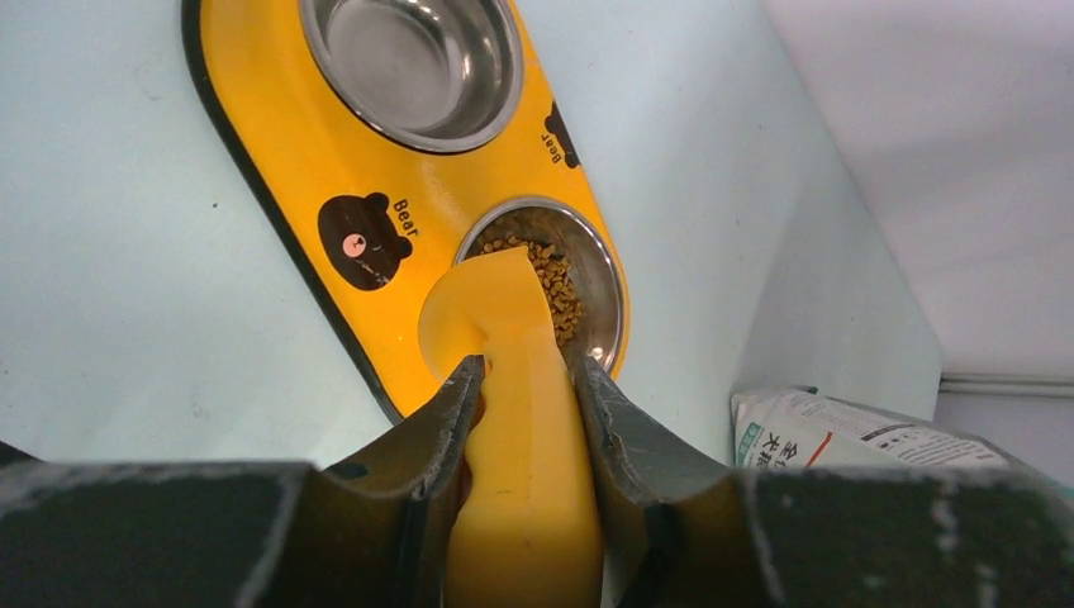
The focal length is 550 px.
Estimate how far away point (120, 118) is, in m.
0.251
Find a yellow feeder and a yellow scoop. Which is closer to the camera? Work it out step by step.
Yellow feeder: at (378, 76), depth ~ 32.8 cm
Yellow scoop: at (535, 437), depth ~ 9.4 cm
Compare the depths: 9.4 < 32.8
Closer: yellow scoop
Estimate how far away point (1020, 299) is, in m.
0.770
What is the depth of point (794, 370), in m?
0.609
